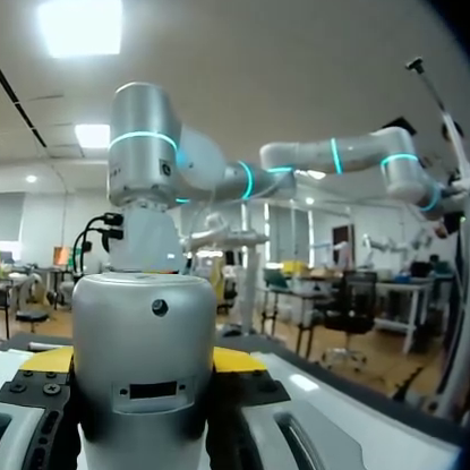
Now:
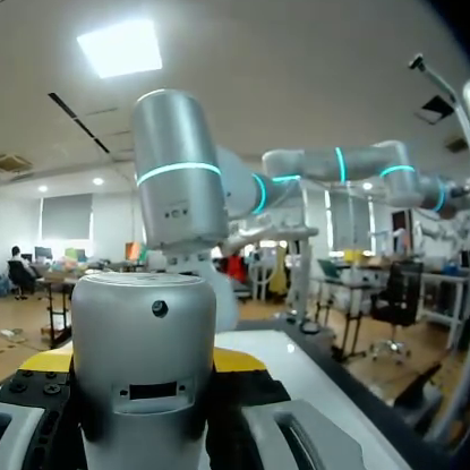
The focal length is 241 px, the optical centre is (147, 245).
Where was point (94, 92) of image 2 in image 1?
[42, 74]
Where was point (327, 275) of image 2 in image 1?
[273, 285]
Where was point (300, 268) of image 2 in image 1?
[245, 278]
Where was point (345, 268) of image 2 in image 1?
[288, 279]
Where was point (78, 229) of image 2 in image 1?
[7, 229]
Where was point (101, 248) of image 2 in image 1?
[29, 251]
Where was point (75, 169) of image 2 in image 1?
[9, 163]
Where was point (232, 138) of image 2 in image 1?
hidden
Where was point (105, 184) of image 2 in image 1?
[39, 182]
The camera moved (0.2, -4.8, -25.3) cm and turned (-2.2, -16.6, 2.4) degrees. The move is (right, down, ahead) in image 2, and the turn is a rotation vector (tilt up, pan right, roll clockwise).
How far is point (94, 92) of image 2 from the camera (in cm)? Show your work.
Match in image 1: (42, 74)
Lens distortion: too large to triangulate
Depth ~ 208.5 cm
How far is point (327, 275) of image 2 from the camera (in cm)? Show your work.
Match in image 1: (273, 285)
Lens distortion: too large to triangulate
Depth ~ 196.7 cm
